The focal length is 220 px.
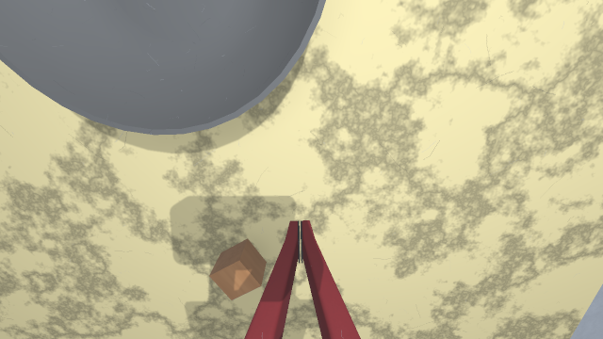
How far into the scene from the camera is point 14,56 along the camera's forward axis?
0.114 metres

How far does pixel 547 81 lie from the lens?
5.97 inches

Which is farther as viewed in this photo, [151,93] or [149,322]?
[149,322]

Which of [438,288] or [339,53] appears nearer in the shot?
[339,53]

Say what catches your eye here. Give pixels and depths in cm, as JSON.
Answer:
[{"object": "block", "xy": [238, 269], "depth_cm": 16.8}]

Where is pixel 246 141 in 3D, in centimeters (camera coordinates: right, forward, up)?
(-4.1, 16.6, 2.1)

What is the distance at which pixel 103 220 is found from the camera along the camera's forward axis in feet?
0.617

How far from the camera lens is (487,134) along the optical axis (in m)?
0.163

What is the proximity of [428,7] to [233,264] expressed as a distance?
0.216m

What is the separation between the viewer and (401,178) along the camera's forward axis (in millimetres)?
175

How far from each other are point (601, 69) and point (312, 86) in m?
0.193

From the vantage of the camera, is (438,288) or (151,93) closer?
(151,93)

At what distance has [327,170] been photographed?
0.173m

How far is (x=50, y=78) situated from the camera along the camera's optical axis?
0.120 meters

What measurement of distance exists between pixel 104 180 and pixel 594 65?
0.359m

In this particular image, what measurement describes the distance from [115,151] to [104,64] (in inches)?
2.50

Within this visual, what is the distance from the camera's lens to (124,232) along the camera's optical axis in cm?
19.2

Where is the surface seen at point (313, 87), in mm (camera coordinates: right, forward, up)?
(8, 153, 56)
